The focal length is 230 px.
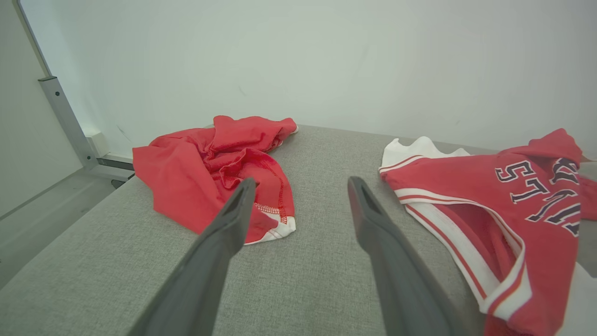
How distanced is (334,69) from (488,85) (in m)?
0.36

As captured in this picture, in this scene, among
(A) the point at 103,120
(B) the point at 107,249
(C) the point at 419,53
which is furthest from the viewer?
(A) the point at 103,120

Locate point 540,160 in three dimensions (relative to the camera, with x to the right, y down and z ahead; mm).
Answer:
(315, -23, 282)

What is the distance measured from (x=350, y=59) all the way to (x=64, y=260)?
0.60 m

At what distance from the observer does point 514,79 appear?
49.5 cm

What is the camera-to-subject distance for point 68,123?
0.68 m

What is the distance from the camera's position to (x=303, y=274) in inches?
7.75

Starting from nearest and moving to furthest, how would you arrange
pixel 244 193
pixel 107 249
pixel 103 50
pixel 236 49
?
pixel 244 193
pixel 107 249
pixel 236 49
pixel 103 50

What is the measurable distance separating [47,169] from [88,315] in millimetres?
791

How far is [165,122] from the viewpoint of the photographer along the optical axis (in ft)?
2.36

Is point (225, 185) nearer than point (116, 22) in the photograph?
Yes

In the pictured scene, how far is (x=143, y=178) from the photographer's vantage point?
27.3 centimetres

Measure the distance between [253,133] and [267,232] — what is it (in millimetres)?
160

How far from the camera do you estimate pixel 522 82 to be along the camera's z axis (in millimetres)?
495

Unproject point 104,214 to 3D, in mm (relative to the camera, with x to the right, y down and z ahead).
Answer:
(-231, 43, 259)

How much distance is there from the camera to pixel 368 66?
538mm

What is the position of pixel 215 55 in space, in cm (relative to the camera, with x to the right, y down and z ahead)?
(-22.0, -32.3, 58.5)

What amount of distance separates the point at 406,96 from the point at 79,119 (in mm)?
1078

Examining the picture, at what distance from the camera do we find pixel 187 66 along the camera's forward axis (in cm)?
61.2

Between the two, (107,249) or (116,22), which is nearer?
(107,249)

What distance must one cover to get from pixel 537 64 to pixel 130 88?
1.07m

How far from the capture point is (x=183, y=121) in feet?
2.31

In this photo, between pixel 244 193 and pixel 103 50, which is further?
pixel 103 50
